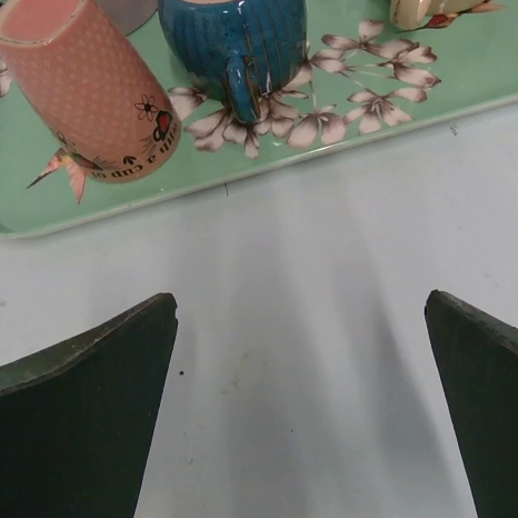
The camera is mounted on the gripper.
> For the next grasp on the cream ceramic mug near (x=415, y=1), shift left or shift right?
Right, no doubt.
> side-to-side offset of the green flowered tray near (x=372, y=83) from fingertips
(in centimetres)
For the green flowered tray near (x=372, y=83): 4.5 cm to the right.
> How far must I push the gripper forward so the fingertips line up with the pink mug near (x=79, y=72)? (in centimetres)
Approximately 11.0 cm.
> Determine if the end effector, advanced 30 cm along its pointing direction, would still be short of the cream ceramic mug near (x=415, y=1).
no
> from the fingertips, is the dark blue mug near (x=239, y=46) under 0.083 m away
no
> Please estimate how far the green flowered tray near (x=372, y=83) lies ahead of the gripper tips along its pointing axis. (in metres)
Looks like 0.173 m.
